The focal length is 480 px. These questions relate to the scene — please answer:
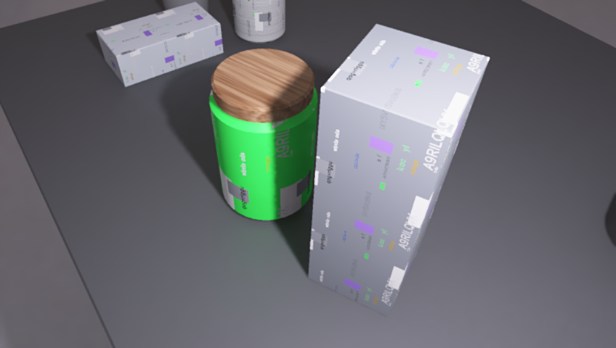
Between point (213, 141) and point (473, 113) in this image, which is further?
point (473, 113)

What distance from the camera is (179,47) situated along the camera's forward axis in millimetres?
578

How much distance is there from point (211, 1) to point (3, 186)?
915 mm

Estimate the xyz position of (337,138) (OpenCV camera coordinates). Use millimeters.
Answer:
(17, -21, 275)

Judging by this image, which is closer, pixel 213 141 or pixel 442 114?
pixel 442 114

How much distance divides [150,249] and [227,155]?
11.1 centimetres

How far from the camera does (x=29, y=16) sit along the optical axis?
184.6 cm

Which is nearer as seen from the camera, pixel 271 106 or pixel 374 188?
pixel 374 188

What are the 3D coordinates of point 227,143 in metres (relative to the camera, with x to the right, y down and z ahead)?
(-0.063, -0.024, 0.376)

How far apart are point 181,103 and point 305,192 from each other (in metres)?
0.21

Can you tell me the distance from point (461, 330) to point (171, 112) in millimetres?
374

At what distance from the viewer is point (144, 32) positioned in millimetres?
571

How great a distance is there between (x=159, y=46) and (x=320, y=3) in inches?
10.76

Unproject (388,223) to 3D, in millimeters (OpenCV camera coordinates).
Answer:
(51, 32, 303)

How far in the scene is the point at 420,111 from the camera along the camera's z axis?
244mm

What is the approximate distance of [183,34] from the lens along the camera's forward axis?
0.57m

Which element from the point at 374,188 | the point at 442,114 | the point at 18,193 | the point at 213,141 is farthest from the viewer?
the point at 18,193

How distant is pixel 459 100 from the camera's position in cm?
25.1

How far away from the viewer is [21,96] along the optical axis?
549 mm

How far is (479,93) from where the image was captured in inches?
22.94

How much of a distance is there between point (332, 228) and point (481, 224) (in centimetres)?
18.3

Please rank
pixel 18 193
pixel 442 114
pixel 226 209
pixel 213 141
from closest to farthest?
1. pixel 442 114
2. pixel 226 209
3. pixel 213 141
4. pixel 18 193

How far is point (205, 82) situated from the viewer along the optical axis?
0.58m
